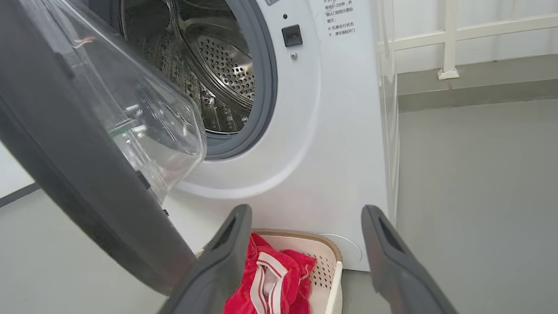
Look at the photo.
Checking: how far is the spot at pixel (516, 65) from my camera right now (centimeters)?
The spot at pixel (516, 65) sits about 108.3 cm away.
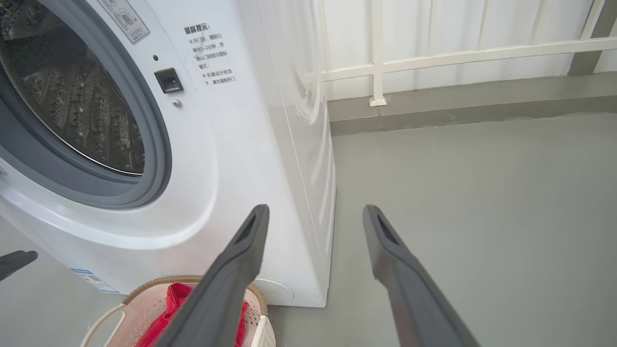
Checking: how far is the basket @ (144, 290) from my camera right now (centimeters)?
The basket @ (144, 290) sits about 46.2 cm away.
